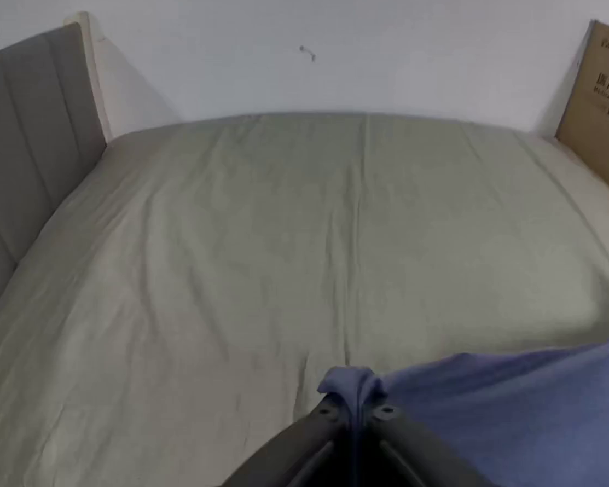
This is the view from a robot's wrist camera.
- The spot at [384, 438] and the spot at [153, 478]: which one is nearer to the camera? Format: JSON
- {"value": "spot at [384, 438]"}
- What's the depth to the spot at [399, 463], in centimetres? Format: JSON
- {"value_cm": 6.2}
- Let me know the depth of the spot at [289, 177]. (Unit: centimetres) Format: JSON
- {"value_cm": 54.9}
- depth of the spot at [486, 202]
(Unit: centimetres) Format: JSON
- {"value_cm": 49.6}
